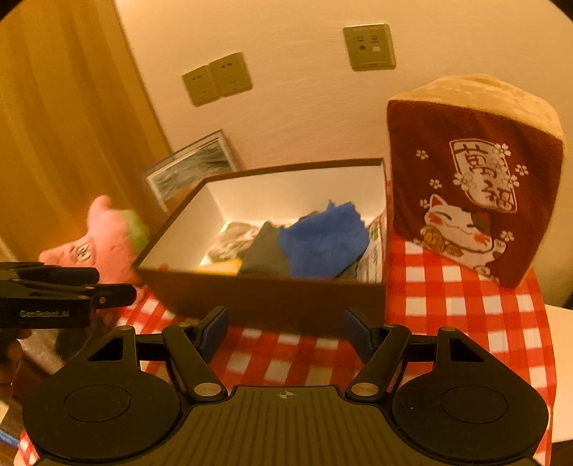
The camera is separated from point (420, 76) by 37 cm.
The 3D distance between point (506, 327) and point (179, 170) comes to 65 cm.
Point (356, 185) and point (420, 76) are 25 cm apart.
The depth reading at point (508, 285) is 27 cm.
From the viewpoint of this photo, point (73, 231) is 43 cm away.
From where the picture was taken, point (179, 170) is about 54 cm away.
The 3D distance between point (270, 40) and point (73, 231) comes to 56 cm.
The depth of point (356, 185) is 42 cm.
